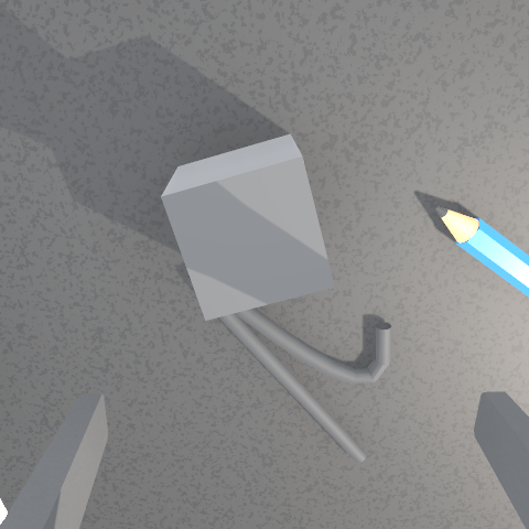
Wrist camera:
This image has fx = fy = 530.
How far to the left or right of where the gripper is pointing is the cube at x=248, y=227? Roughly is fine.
11mm left
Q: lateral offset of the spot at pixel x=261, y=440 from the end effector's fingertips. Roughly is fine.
5mm left
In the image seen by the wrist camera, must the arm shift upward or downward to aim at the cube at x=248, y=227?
up
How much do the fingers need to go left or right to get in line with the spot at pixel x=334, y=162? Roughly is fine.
16mm right
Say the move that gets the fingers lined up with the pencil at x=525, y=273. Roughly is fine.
76mm right, 19mm up
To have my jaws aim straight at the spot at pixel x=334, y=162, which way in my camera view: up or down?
up
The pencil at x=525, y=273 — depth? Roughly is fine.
approximately 165mm
